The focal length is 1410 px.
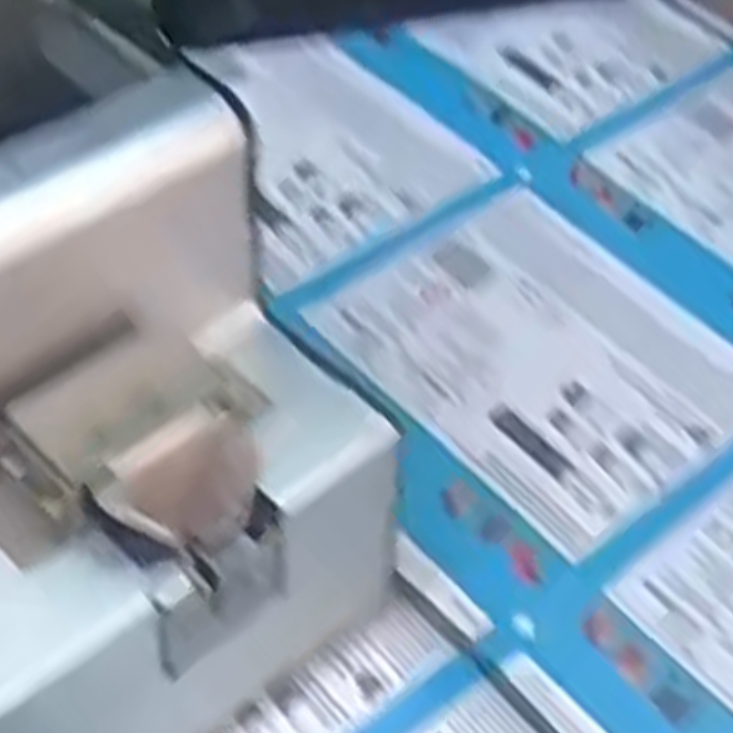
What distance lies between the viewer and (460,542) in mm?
427

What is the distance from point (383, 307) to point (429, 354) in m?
0.026

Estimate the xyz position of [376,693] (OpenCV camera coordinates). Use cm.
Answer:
(0.3, 9.1, 39.4)

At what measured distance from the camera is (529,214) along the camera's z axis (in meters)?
0.530

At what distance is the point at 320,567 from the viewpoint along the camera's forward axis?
0.400 m

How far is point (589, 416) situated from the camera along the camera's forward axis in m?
0.462

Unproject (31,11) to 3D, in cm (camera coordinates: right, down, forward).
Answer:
(-8.8, -9.4, 37.9)

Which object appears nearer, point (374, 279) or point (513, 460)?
point (513, 460)

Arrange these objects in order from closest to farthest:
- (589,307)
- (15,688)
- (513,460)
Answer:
(15,688) → (513,460) → (589,307)

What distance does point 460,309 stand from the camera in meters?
0.495

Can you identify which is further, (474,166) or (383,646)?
(474,166)

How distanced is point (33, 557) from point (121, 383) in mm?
44

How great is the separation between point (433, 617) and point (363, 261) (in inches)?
5.99

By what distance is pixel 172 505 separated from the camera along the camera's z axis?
0.328 metres

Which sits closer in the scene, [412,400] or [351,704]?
[351,704]

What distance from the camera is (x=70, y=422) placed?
320mm

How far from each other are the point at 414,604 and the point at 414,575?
1.0 centimetres

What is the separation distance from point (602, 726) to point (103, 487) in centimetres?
15.8

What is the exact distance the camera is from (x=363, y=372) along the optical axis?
0.473m

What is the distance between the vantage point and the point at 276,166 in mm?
538

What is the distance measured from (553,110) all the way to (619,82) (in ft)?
0.117

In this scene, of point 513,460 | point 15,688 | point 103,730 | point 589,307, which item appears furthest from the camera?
point 589,307

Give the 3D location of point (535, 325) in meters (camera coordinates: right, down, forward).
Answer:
(0.059, -0.014, 0.489)
